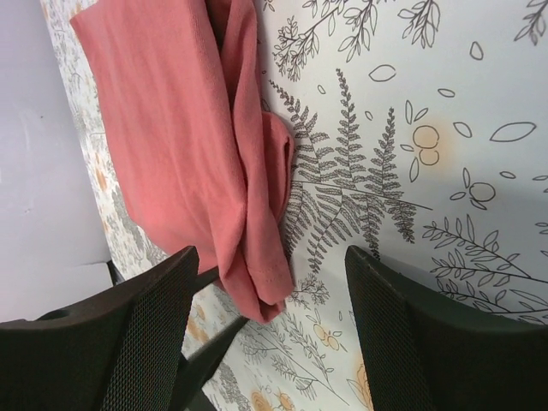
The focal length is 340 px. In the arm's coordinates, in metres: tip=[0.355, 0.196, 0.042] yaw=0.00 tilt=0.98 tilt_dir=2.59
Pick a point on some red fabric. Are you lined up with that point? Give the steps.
Red fabric: at (202, 160)
Where the gripper would land, going straight down: (318, 233)
Offset right in the image ~ -0.074 m
Offset up in the image ~ 0.024 m
Image right, in the arm's axes = (cos(yaw), sin(yaw)) = (cos(0.00), sin(0.00)) = (1.000, 0.000)
Image up, in the arm's axes = (-sin(yaw), cos(yaw)) = (0.000, 1.000)
Move = offset right * image right + offset up * image up = -0.074 * (1.000, 0.000) + 0.024 * (0.000, 1.000) = (-0.074, 0.024) m
Target = tip + move = (0.355, 0.196) + (-0.074, 0.024) = (0.281, 0.220) m
Distance to move = sqrt((-0.074)**2 + 0.024**2) = 0.078 m
Lined up (within 0.02 m)? 0.078 >= 0.02, so no
